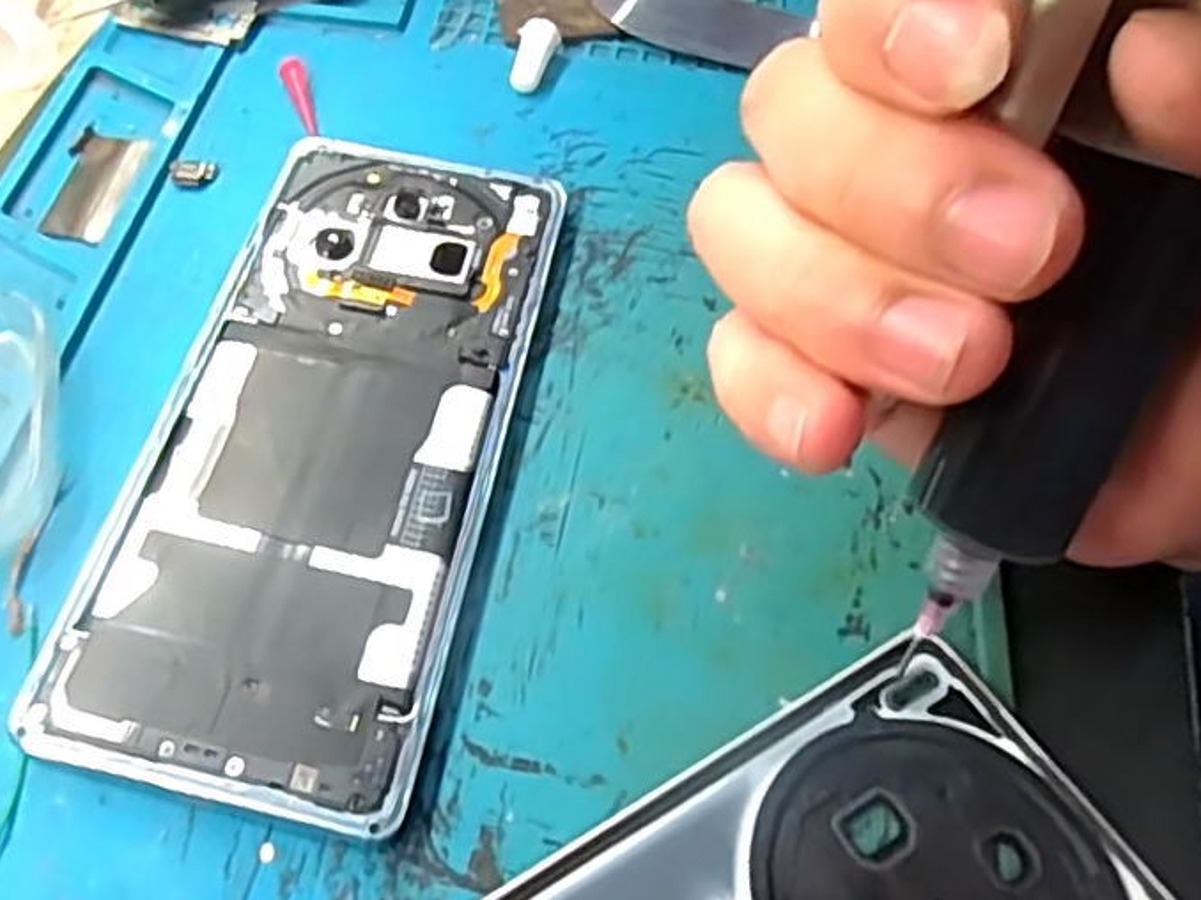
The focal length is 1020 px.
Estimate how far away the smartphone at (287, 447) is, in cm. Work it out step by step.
Edges: (373, 146), (201, 800)
True span parallel to the image plane: about 14.9 cm
Span in the image = sqrt((373 - 201)^2 + (800 - 146)^2) = 676 px
Distance = focal length * true span / span in the image = 1020 * 14.9 / 676 = 22.5 cm
